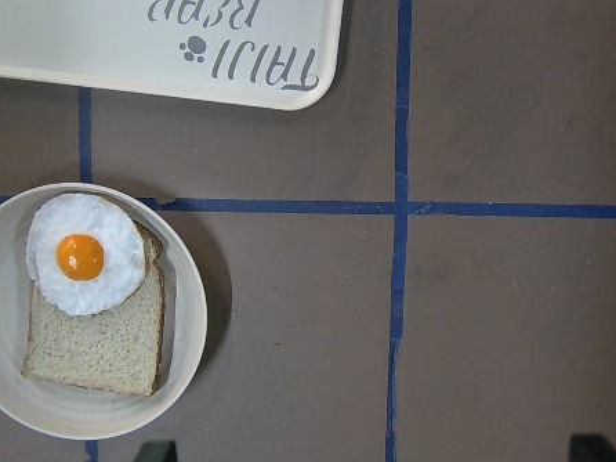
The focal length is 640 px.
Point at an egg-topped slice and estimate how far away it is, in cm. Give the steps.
Position in the image: (84, 255)
Edges: (85, 194), (85, 314)
Apparent size = 314 − 194 = 120 px
Real size ≈ 9.1 cm
Distance = focal length × real size ÷ apparent size = 640 × 9.1 ÷ 120 = 48.5 cm
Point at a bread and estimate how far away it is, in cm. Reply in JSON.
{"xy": [105, 350], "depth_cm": 49.6}
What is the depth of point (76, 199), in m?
0.478
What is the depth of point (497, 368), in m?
0.499
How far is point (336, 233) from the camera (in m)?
0.495
